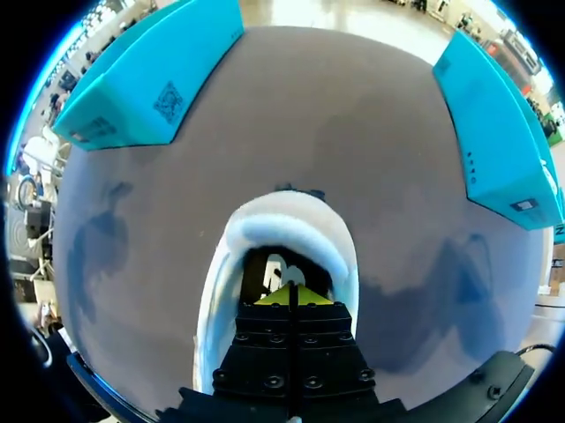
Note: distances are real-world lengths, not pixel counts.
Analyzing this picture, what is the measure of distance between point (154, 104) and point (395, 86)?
0.327 m

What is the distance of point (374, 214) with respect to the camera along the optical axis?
17.4cm

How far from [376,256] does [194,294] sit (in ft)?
0.626

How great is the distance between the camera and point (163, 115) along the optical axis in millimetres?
155

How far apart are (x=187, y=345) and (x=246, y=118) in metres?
0.280

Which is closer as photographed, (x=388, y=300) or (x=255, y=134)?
(x=388, y=300)

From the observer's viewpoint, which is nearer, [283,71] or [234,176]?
[234,176]

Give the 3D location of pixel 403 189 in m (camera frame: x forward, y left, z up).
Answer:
(0.177, -0.118, 0.029)

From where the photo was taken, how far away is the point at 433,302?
15.8 cm

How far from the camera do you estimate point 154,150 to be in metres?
0.189

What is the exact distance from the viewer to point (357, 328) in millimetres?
157

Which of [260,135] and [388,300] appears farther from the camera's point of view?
[260,135]

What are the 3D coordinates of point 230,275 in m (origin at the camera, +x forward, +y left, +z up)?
(0.092, 0.034, -0.032)

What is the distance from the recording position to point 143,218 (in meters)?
0.176

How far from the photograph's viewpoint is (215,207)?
177 millimetres

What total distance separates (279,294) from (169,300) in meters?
0.161

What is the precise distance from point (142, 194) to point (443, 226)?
378 millimetres

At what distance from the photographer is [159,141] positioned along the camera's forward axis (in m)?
0.181

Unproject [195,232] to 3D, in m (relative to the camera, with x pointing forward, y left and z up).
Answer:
(0.173, 0.103, -0.016)

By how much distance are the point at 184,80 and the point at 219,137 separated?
0.354 ft

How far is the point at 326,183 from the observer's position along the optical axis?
17.9 centimetres
